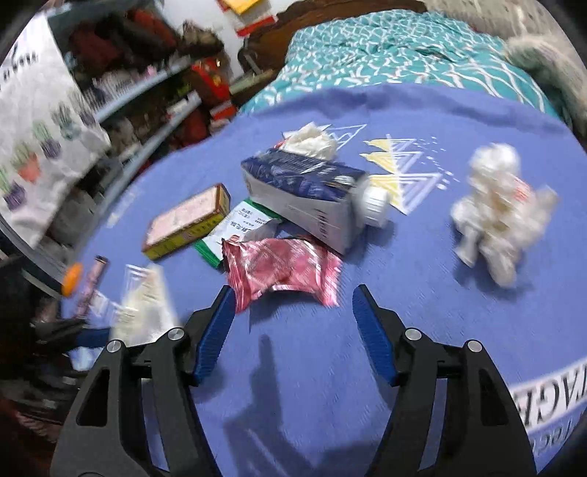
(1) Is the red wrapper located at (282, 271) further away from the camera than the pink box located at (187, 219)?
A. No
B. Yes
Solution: A. No
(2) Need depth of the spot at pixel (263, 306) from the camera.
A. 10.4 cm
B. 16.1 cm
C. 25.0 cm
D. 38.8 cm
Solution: B. 16.1 cm
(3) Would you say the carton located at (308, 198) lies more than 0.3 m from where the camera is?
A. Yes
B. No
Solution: B. No
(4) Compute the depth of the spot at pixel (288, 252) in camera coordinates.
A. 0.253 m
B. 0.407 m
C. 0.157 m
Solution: C. 0.157 m
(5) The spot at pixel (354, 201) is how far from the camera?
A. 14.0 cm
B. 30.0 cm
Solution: A. 14.0 cm
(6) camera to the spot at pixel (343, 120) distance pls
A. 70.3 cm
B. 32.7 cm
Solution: B. 32.7 cm
